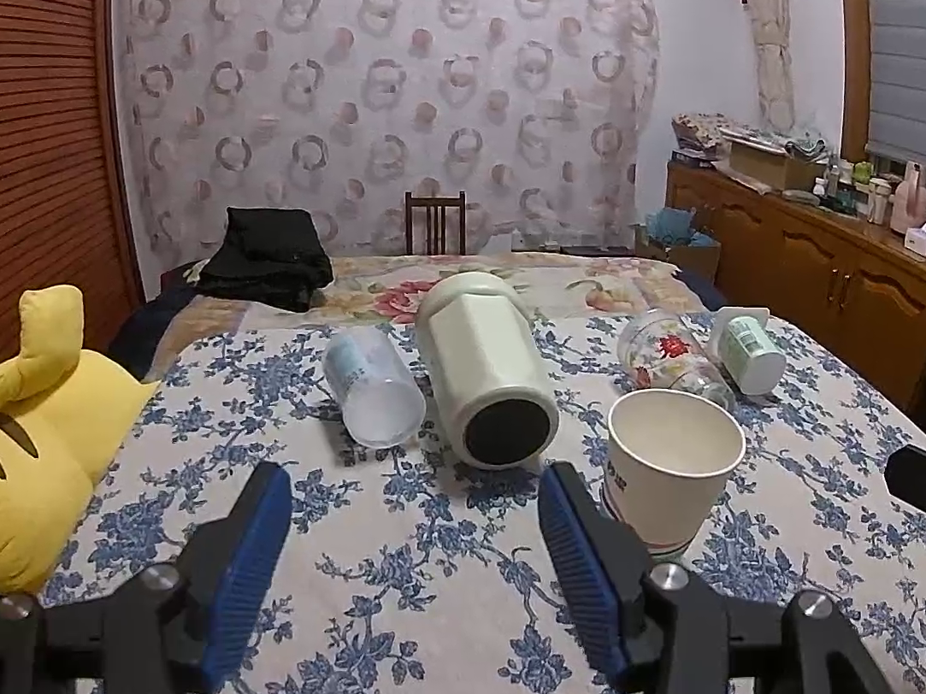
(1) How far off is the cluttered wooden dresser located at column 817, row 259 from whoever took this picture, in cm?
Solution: 127.7 cm
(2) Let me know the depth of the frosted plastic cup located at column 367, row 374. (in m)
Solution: 0.338 m
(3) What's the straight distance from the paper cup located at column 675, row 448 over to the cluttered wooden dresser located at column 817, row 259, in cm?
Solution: 155.1 cm
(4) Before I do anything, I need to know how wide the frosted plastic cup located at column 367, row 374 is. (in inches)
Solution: 2.0 in
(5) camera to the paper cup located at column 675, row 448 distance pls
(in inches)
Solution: 9.6 in
